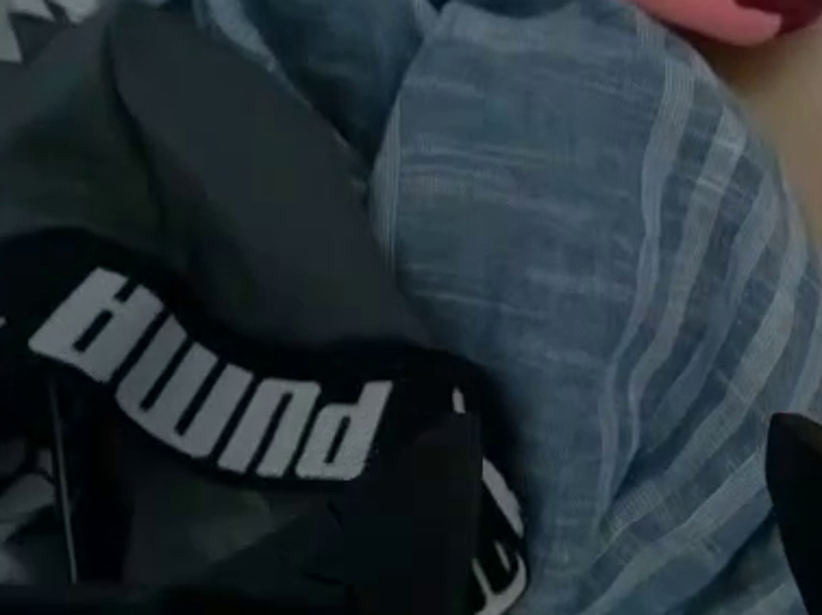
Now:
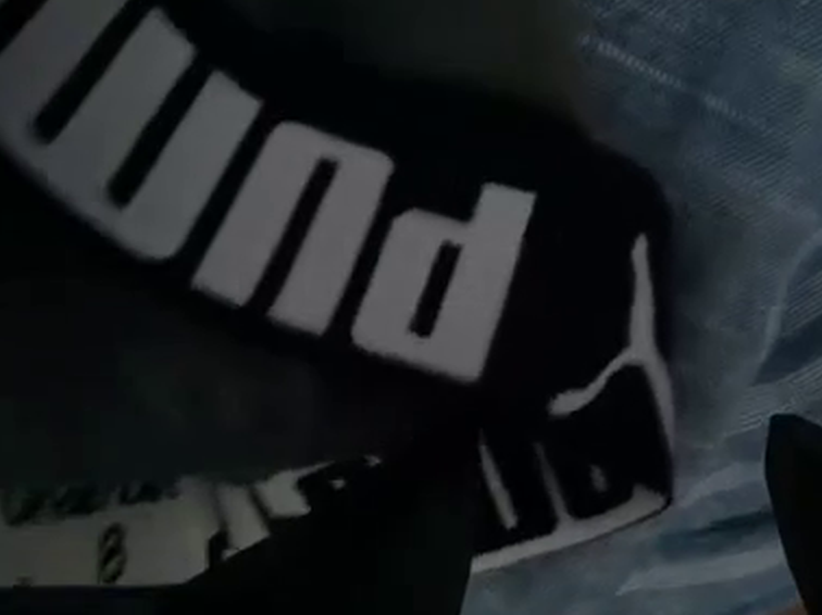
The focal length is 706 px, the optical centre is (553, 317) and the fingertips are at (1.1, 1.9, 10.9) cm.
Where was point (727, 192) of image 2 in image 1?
[524, 355]
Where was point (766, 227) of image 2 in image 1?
[551, 368]
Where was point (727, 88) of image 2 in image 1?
[511, 298]
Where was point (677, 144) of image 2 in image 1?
[492, 339]
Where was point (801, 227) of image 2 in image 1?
[576, 362]
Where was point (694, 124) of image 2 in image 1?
[498, 324]
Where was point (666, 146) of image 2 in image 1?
[487, 342]
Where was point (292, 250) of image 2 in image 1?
[269, 439]
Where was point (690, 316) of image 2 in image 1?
[529, 435]
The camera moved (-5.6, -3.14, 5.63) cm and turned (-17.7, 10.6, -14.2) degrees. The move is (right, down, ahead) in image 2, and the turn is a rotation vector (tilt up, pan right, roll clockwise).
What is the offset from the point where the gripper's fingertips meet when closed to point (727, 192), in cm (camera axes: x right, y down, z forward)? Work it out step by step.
Match in image 1: (524, 355)
Lens distortion: small
Without the rotation = (524, 355) rotated by (17.7, -10.6, 14.2) degrees = (407, 107)
Shift in x = 407 − 727 = -320 px
Pixels from centre = 407 − 553 = -146 px
Depth = (focal length × move right − pixels from centre × move ahead) / shift = (706 × (-5.6) − (-146) × 5.63) / (-320) = (-3953.6 − (-821.98)) / (-320) = -3131.62 / (-320) = 9.8 cm
Right of the camera = (x − centre x) × depth / focal length = (727 − 553) × 9.8 / 706 = 2.4 cm
Down from the camera = (y − centre y) × depth / focal length = (192 − 317) × 9.8 / 706 = -1.7 cm
Offset = (right, down, depth) − fingertips = (2.4, -1.7, 9.8) − (1.1, 1.9, 10.9) = (1.3, -3.6, -1.1) cm
Would the fingertips close on that exact spot? no
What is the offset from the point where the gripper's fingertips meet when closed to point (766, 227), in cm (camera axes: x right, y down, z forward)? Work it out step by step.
Match in image 1: (551, 368)
Lens distortion: small
Without the rotation = (551, 368) rotated by (17.7, -10.6, 14.2) degrees = (432, 128)
Shift in x = 432 − 766 = -334 px
Pixels from centre = 432 − 553 = -121 px
Depth = (focal length × move right − pixels from centre × move ahead) / shift = (706 × (-5.6) − (-121) × 5.63) / (-334) = (-3953.6 − (-681.23)) / (-334) = -3272.37 / (-334) = 9.8 cm
Right of the camera = (x − centre x) × depth / focal length = (766 − 553) × 9.8 / 706 = 3.0 cm
Down from the camera = (y − centre y) × depth / focal length = (227 − 317) × 9.8 / 706 = -1.2 cm
Offset = (right, down, depth) − fingertips = (3.0, -1.2, 9.8) − (1.1, 1.9, 10.9) = (1.9, -3.1, -1.1) cm
Would the fingertips close on that exact spot? no
